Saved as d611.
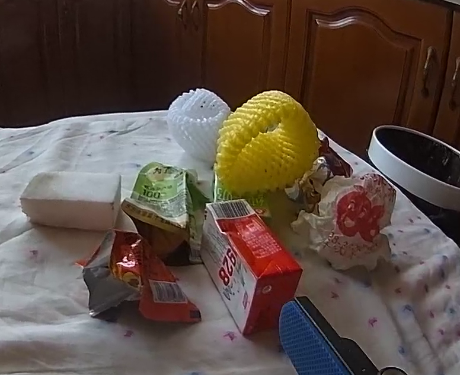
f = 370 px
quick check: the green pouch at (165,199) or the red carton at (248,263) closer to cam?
The red carton
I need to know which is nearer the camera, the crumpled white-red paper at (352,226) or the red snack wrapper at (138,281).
The red snack wrapper
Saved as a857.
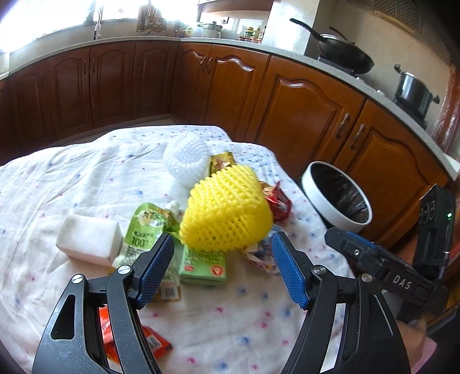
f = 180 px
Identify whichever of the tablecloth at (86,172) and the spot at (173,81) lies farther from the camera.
The spot at (173,81)
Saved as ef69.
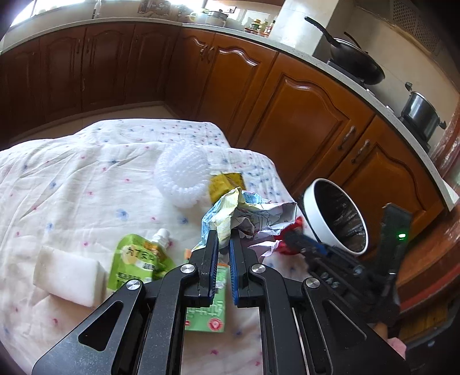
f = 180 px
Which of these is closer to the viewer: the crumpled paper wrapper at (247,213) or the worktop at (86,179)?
The crumpled paper wrapper
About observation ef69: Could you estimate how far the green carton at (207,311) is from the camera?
About 134 millimeters
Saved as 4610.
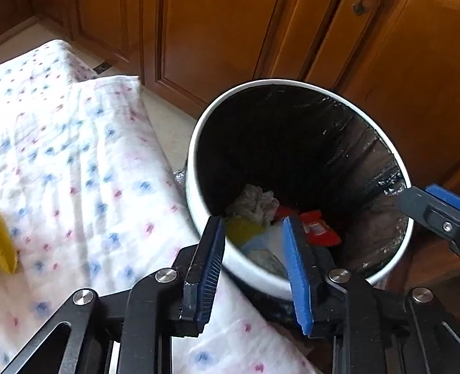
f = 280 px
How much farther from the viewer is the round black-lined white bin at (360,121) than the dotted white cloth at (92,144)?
About 44 millimeters
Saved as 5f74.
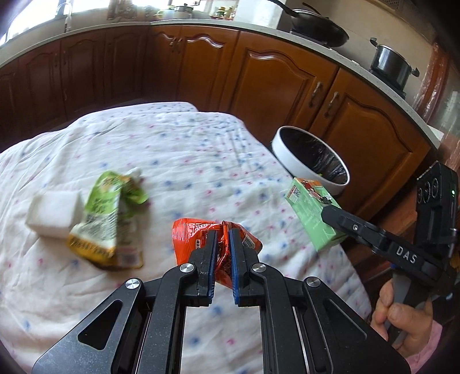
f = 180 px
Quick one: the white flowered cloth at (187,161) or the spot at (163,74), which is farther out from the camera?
The spot at (163,74)
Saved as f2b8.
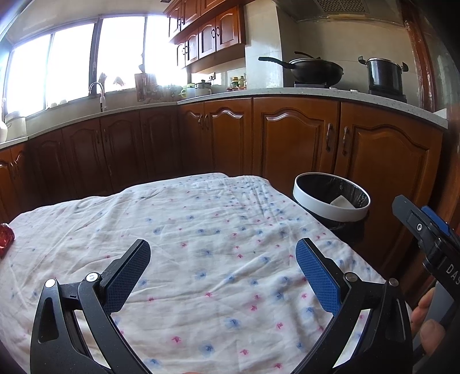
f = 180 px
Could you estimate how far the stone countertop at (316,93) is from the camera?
About 533 millimeters
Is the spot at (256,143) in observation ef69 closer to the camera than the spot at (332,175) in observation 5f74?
No
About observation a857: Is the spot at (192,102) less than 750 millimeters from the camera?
No
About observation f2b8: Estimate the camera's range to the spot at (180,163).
About 1675 millimeters
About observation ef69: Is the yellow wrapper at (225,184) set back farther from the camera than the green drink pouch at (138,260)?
Yes
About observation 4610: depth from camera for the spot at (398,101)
About 408 millimeters
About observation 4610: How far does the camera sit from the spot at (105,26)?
About 712 millimeters
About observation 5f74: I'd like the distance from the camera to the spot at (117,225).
About 143 millimeters
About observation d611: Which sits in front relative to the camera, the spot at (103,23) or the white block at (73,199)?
The white block at (73,199)
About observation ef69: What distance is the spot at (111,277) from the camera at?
About 128 millimeters
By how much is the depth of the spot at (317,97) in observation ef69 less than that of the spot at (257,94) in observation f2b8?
247 millimeters
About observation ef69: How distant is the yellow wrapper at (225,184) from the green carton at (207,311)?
About 153 millimeters
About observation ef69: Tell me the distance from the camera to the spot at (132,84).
About 1052 millimeters
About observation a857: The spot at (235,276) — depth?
About 191 millimeters
